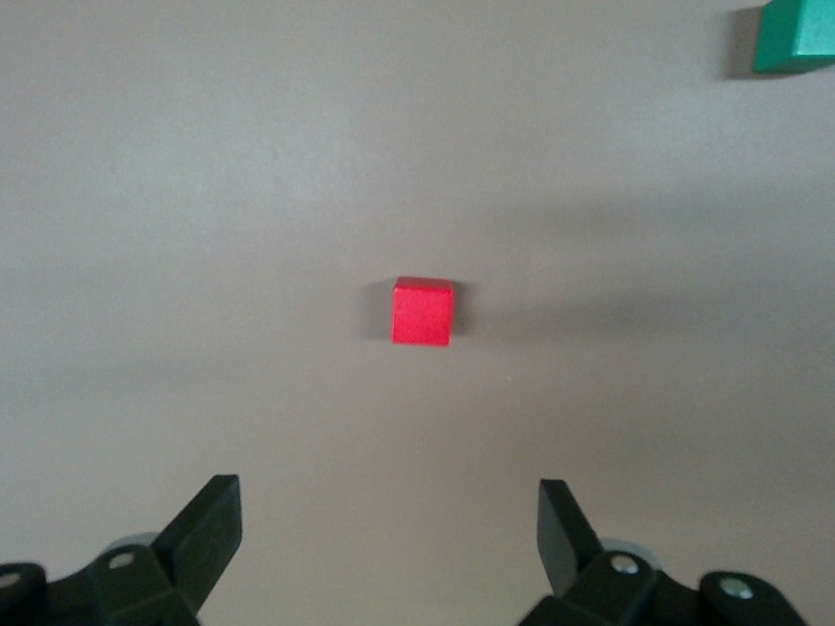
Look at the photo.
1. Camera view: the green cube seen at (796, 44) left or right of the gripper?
right
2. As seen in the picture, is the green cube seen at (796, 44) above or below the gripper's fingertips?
above
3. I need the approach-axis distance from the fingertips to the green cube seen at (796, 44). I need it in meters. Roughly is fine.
~0.23 m
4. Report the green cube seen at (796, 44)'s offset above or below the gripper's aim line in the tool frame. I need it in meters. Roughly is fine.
0.24 m up
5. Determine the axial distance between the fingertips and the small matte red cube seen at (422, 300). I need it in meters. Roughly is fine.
~0.27 m
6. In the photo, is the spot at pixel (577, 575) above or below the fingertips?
below
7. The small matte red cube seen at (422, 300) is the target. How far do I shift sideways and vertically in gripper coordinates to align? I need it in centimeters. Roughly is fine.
1 cm to the right; 5 cm up
